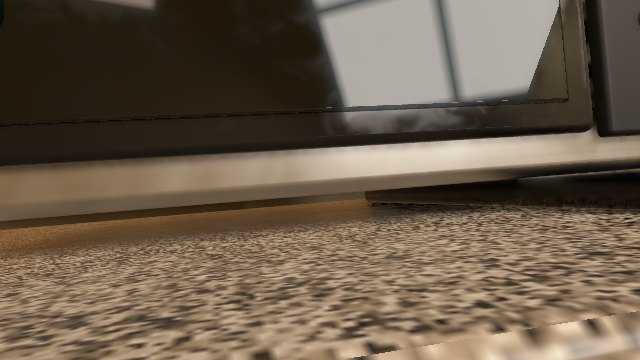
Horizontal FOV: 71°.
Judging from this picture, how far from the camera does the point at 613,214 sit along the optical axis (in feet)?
0.886

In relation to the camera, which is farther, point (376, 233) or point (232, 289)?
point (376, 233)

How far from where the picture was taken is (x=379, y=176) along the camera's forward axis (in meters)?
0.351

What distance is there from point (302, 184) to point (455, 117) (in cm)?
13.2

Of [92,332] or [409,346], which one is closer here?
[409,346]

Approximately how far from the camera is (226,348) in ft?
0.281

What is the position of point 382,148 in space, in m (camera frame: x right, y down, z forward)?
(0.049, -0.025, 0.352)

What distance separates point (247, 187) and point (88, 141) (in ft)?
0.360

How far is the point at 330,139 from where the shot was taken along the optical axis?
33.2cm

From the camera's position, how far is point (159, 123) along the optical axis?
0.306m

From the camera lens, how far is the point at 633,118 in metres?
0.386

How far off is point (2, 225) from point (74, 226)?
48.7 cm

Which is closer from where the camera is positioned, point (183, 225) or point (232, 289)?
point (232, 289)

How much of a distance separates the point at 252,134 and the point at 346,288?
0.684ft

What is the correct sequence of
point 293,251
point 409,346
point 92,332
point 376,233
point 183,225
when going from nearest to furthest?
point 409,346, point 92,332, point 293,251, point 376,233, point 183,225

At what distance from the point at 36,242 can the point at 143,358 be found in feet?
1.391

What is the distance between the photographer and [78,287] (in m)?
0.165

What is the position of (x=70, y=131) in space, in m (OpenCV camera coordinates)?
(-0.164, -0.032, 0.294)

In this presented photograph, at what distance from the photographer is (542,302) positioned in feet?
0.326

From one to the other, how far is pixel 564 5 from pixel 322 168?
250 millimetres

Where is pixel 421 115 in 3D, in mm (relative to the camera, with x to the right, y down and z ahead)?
(79, -50, 347)

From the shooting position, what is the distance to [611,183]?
0.952ft

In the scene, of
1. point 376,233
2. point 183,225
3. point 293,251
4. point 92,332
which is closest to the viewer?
point 92,332
